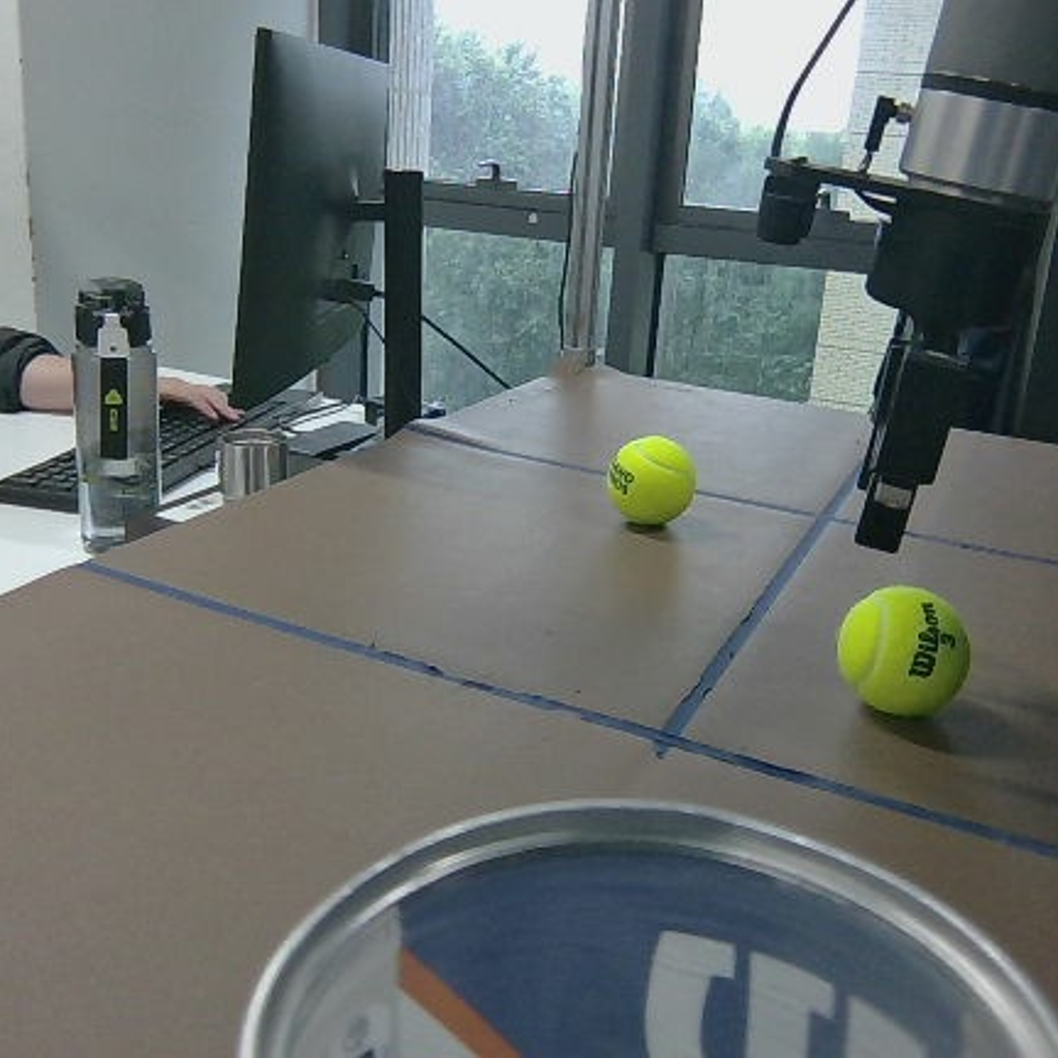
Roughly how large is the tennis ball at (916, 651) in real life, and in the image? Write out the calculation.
Actual span ≈ 6.6 cm
Edges: (838, 651), (968, 651)
Span in the image = 968 − 838 = 130 px
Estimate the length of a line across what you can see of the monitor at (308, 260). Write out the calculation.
Actual span ≈ 31.4 cm
Edges: (300, 377), (323, 47)
Span in the image = √((323 − 300)² + (377 − 47)²) = 331 px
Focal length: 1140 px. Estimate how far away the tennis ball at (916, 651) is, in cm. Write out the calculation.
Distance = focal length × actual span ÷ span in the image = 1140 × 6.6 ÷ 130 = 57.9 cm
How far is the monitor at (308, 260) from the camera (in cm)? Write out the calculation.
Distance = focal length × actual span ÷ span in the image = 1140 × 31.4 ÷ 331 = 108.1 cm
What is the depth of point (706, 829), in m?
0.500
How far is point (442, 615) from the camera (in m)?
0.696
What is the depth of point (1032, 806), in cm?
53.7
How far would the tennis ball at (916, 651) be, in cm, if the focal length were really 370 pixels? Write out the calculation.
Distance = focal length × actual span ÷ span in the image = 370 × 6.6 ÷ 130 = 18.8 cm
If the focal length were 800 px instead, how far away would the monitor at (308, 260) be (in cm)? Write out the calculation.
Distance = focal length × actual span ÷ span in the image = 800 × 31.4 ÷ 331 = 75.9 cm
